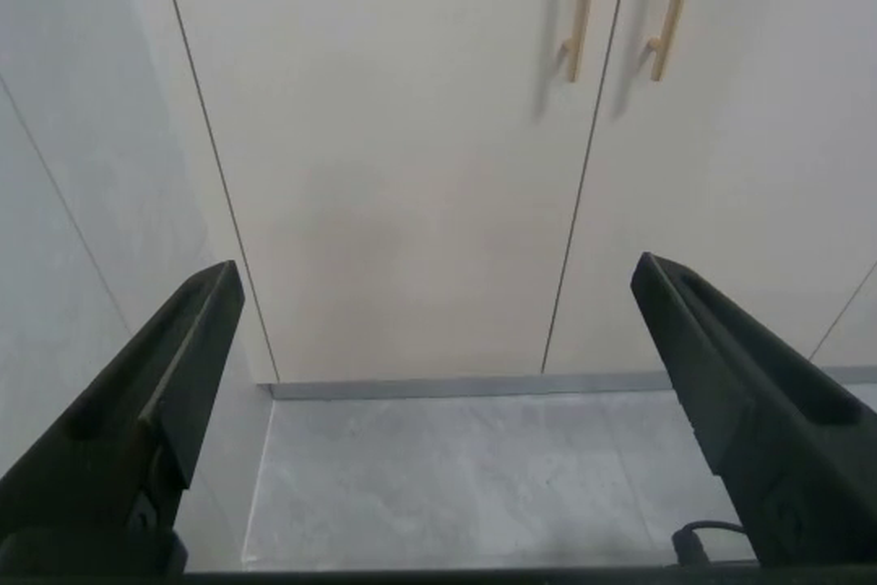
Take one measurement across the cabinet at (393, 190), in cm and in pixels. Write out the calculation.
Real span ≈ 36.3 cm
Edges: (229, 190), (577, 190)
Span in the image = 577 - 229 = 348 px
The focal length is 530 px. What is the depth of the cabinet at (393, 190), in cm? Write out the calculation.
Depth = focal length * real span / span in the image = 530 * 36.3 / 348 = 55.3 cm
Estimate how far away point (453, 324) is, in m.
0.68
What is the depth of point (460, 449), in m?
0.79
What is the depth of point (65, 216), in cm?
37.0
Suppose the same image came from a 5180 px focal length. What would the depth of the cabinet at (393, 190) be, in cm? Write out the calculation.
Depth = focal length * real span / span in the image = 5180 * 36.3 / 348 = 540.3 cm
